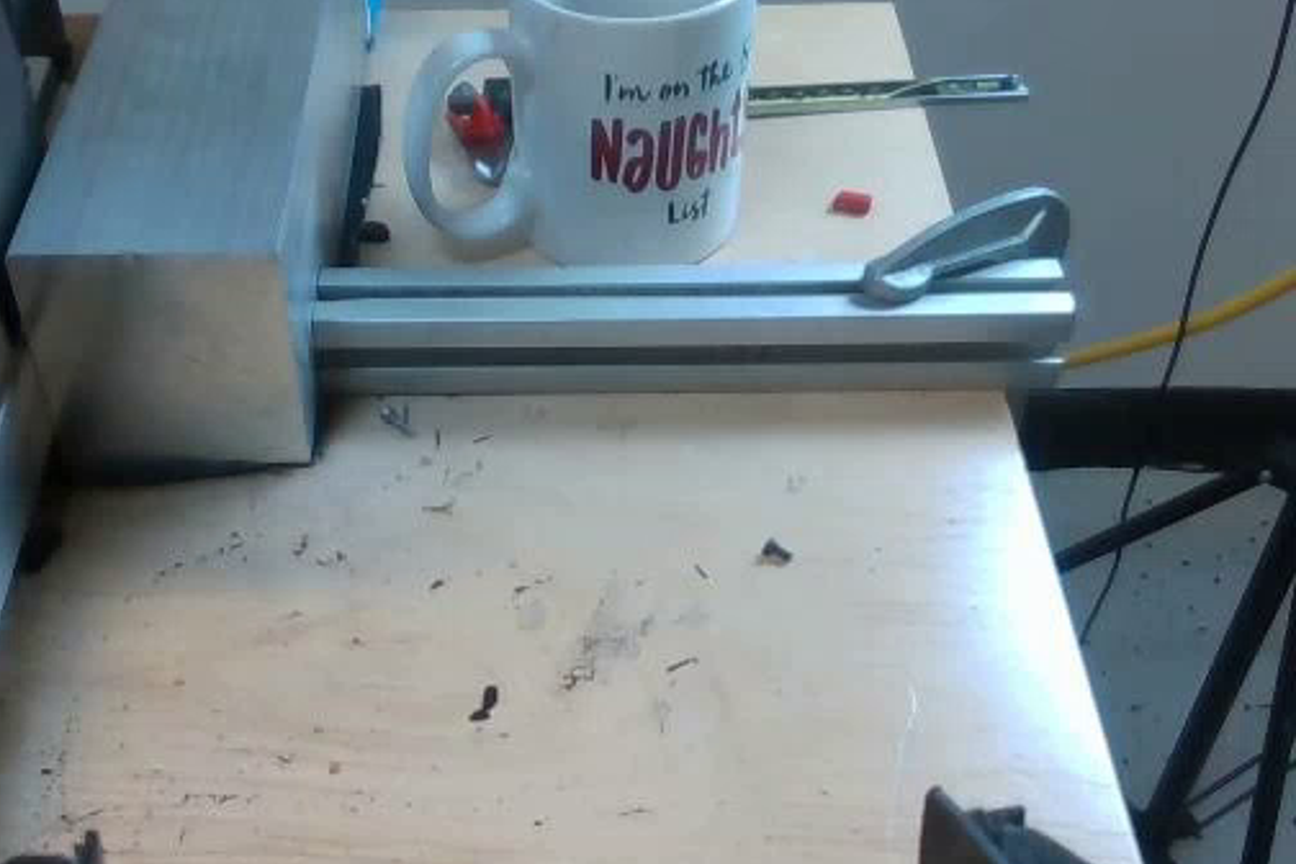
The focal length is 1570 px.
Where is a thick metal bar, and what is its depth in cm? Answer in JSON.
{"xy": [1212, 492], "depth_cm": 109.0}
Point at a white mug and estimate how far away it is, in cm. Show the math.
Position in the image: (623, 47)
Edge pixels: (407, 108), (744, 108)
Span in pixels = 744 - 407 = 337 px
Real span ≈ 11.2 cm
Distance = focal length · real span / span in pixels = 1570 · 11.2 / 337 = 52.2 cm
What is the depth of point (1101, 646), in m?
1.508
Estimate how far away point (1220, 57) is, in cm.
125.4
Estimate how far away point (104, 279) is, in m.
0.440
